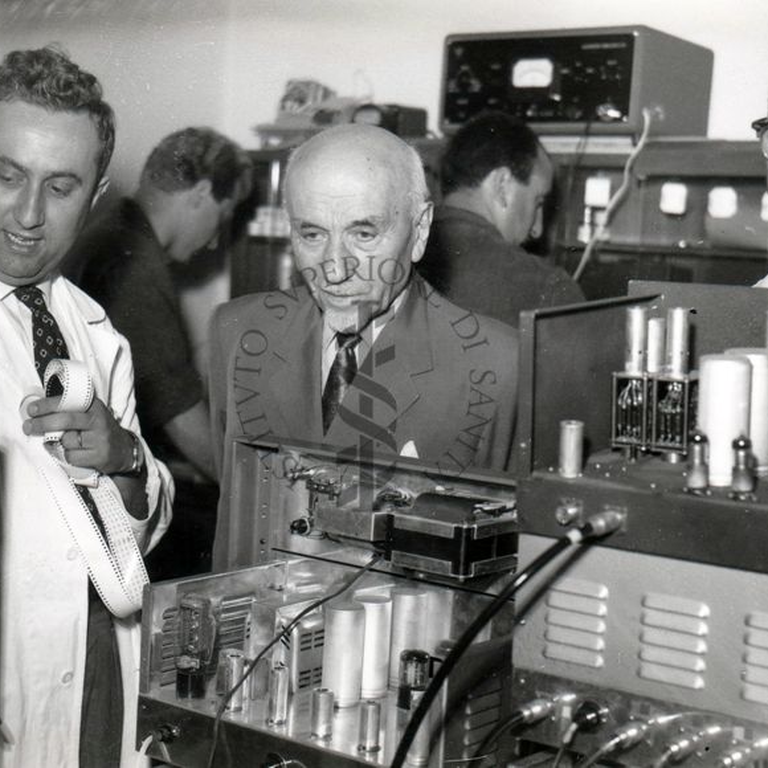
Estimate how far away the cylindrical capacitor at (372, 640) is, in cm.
131.0
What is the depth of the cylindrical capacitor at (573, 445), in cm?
105.3
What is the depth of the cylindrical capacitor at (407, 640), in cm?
133.2
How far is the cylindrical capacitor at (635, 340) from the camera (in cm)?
113.7
